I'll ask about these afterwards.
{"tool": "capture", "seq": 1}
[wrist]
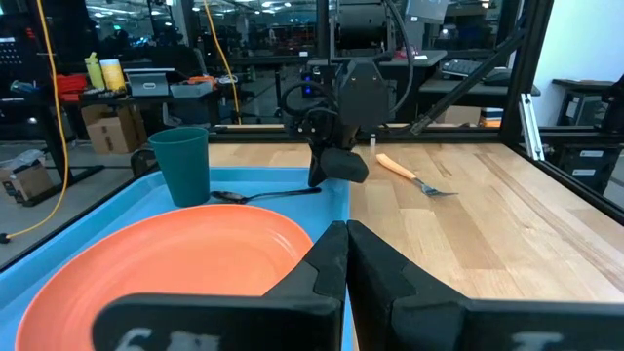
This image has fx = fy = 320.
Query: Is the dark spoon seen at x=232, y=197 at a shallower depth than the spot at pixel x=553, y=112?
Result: Yes.
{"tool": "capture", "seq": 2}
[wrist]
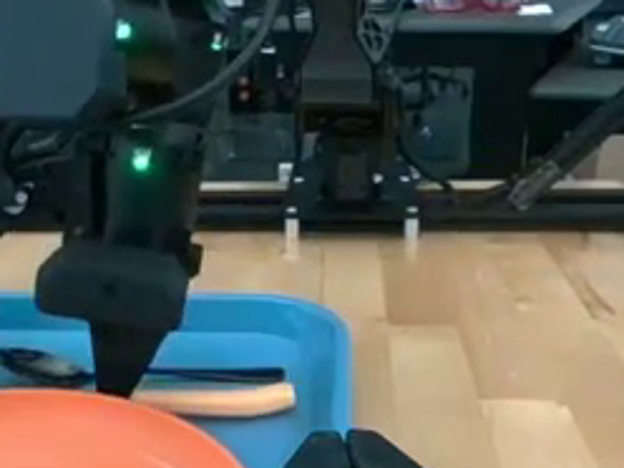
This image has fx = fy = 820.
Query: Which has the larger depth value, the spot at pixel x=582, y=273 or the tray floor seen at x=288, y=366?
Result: The spot at pixel x=582, y=273.
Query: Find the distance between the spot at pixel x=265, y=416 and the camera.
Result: Around 451 mm.
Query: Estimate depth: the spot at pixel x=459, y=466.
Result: Around 409 mm.
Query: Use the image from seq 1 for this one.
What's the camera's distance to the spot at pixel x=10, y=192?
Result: Around 2155 mm.
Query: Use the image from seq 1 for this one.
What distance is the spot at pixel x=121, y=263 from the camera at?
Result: Around 342 mm.
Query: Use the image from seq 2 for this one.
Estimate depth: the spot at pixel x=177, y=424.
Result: Around 379 mm.
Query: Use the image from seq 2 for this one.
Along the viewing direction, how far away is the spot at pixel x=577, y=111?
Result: Around 1150 mm.
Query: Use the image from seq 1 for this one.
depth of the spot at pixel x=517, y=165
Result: Around 629 mm.
